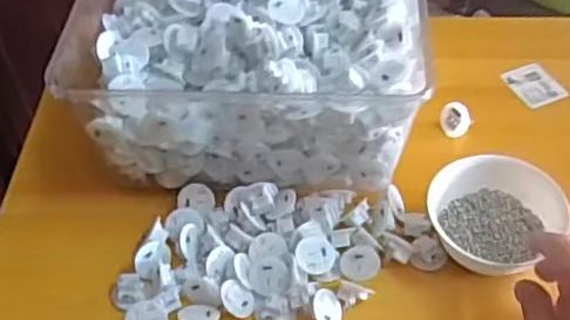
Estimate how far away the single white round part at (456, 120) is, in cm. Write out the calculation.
Endpoints: (456, 101), (456, 139)
Physical span ≈ 3.8 cm
Apparent span = 139 - 101 = 38 px
Focal length ≈ 700 px
Depth = focal length × physical span / apparent span = 700 × 3.8 / 38 = 70.0 cm
